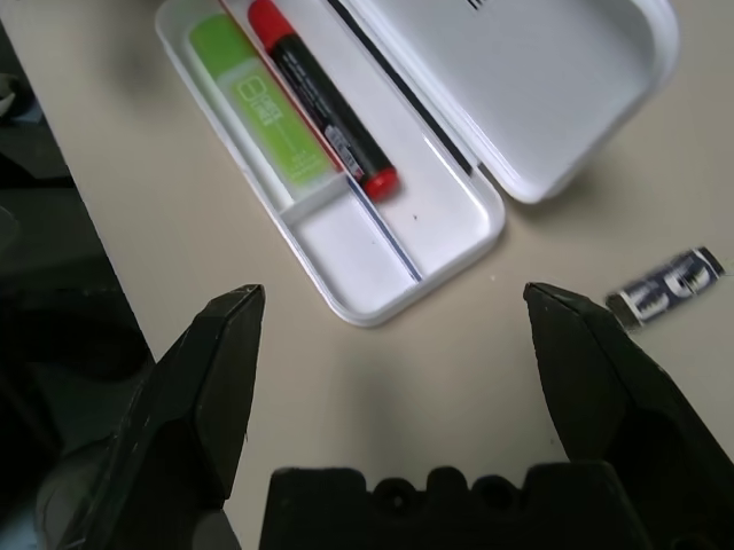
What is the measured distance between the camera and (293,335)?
0.649 feet

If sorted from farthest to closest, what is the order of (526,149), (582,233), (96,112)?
1. (96,112)
2. (582,233)
3. (526,149)

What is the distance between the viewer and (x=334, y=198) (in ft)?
0.68

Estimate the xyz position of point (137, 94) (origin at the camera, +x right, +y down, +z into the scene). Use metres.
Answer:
(-0.115, -0.095, 0.233)

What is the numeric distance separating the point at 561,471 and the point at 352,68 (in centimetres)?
21.0

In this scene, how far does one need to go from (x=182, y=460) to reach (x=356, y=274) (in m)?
0.13

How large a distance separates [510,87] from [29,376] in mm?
379

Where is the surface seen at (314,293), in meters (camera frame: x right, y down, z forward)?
(-0.020, 0.008, 0.202)

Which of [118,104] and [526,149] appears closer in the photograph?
[526,149]

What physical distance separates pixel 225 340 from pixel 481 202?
142 mm

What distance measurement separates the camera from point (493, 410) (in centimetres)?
18.4

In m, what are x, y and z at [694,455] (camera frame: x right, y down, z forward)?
(0.050, 0.027, 0.067)

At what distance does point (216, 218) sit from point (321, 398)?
0.319 feet

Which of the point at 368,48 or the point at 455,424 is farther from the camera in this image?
the point at 368,48

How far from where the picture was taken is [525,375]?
0.613ft

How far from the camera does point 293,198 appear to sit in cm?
20.7

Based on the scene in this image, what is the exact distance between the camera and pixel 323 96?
206 millimetres

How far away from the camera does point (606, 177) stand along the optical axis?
0.674ft

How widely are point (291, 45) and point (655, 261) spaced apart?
192 mm

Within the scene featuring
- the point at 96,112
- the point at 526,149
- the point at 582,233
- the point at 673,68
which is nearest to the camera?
the point at 673,68

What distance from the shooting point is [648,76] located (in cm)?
11.8

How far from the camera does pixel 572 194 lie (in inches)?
8.10

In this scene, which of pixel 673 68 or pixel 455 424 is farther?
pixel 455 424
